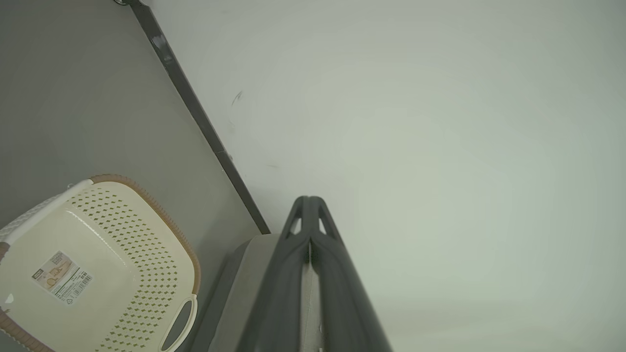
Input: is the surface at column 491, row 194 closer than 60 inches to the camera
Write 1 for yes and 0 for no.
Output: 1
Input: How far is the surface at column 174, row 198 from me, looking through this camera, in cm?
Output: around 70.4 centimeters
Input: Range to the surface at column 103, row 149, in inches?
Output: around 20.5 inches
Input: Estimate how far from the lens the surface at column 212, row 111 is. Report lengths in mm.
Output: around 819 millimeters
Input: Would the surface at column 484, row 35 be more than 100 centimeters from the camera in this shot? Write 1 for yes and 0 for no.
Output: 0
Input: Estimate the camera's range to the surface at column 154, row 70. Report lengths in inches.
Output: around 27.3 inches
